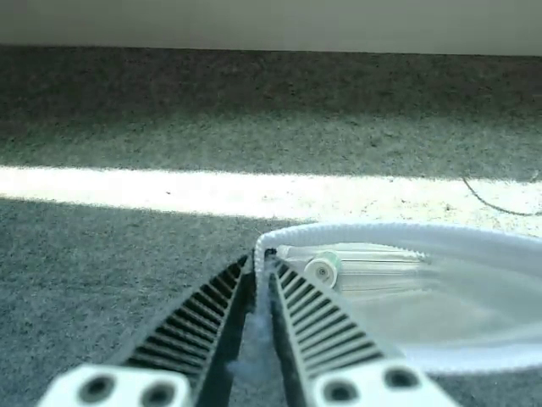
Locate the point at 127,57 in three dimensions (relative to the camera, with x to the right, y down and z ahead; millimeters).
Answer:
(-137, -146, 357)

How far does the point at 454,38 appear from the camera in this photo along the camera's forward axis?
37.6cm

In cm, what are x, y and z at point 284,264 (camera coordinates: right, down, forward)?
(0.3, 1.7, 12.9)

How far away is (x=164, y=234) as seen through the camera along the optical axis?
0.937 ft

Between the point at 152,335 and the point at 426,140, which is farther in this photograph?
the point at 426,140

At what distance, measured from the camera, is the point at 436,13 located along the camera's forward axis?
1.224 ft

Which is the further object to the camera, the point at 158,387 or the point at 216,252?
the point at 216,252

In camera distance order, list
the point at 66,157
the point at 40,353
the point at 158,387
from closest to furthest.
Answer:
the point at 158,387 < the point at 40,353 < the point at 66,157

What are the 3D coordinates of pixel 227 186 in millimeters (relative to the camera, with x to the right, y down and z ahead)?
(-38, -22, 304)

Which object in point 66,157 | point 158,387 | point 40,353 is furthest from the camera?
point 66,157

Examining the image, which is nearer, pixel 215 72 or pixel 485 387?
pixel 485 387

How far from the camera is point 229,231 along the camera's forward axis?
0.29m

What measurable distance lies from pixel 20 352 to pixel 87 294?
52mm

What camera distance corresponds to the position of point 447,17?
374mm

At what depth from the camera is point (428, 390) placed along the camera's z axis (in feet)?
0.23

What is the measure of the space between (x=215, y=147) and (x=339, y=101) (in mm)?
118

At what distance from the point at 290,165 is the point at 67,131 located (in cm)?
19.0

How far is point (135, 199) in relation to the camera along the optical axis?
0.976 feet

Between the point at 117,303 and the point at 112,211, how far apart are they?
72mm

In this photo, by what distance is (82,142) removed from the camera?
0.32 metres

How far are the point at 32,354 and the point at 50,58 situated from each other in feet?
0.87

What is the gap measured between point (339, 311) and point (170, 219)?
0.708ft

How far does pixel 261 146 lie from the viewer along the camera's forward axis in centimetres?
32.1
